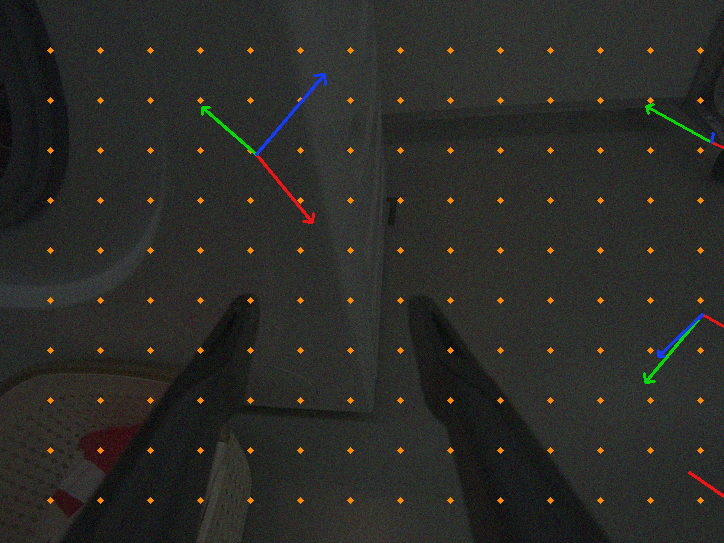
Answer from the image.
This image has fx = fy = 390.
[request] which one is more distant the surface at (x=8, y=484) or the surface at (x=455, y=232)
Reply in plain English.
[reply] It would be the surface at (x=455, y=232).
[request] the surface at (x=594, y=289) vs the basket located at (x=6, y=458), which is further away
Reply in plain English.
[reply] The surface at (x=594, y=289).
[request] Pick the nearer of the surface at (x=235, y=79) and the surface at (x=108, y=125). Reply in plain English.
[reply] The surface at (x=235, y=79) is closer.
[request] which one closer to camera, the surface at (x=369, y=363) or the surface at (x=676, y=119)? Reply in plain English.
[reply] The surface at (x=369, y=363), it seems.
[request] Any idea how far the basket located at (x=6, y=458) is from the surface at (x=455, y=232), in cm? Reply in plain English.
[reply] I get 68.9 centimetres.
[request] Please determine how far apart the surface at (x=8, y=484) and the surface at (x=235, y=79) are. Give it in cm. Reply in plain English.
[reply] ~47.5 centimetres
